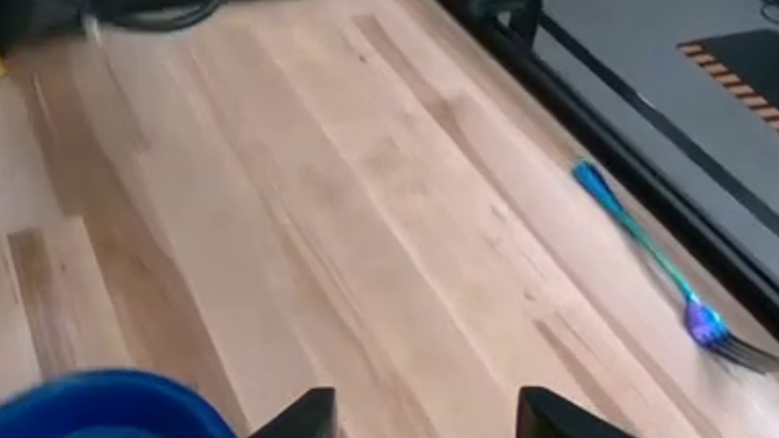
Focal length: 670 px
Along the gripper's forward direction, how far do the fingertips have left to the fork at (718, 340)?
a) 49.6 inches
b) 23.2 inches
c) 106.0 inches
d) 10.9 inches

d

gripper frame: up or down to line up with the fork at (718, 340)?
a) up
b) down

b

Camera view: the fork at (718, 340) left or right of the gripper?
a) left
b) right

b

